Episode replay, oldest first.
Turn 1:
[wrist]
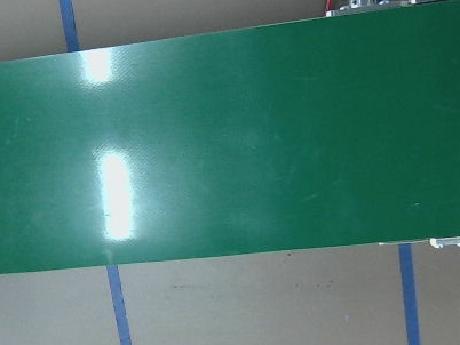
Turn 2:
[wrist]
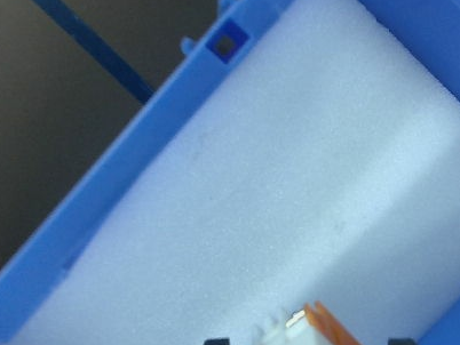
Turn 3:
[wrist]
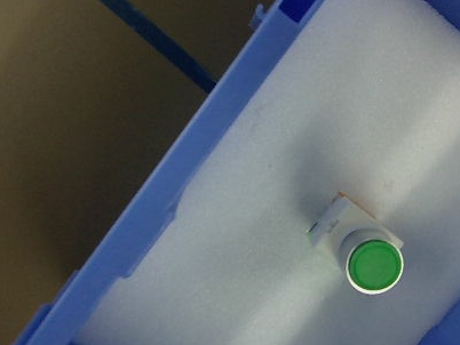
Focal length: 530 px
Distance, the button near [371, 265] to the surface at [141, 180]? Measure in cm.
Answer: 14 cm
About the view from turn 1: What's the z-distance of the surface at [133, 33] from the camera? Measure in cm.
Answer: 42 cm
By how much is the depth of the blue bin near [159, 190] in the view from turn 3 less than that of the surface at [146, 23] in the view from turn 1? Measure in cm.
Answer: 22 cm
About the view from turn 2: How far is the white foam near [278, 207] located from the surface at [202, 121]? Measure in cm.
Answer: 5 cm
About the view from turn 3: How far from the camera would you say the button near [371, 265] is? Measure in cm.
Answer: 27 cm
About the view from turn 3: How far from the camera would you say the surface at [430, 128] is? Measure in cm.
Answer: 30 cm
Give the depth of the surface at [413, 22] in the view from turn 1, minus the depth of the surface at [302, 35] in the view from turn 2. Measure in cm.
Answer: 9 cm
